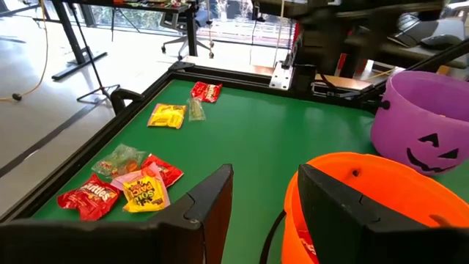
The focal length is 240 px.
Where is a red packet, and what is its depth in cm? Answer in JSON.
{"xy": [206, 92], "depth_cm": 61.3}
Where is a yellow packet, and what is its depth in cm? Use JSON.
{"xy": [166, 116], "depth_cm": 52.0}
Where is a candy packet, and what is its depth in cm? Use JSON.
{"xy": [196, 111], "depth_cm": 55.1}
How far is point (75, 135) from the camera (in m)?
1.760
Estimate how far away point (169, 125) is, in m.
0.500
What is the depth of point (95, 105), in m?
2.082
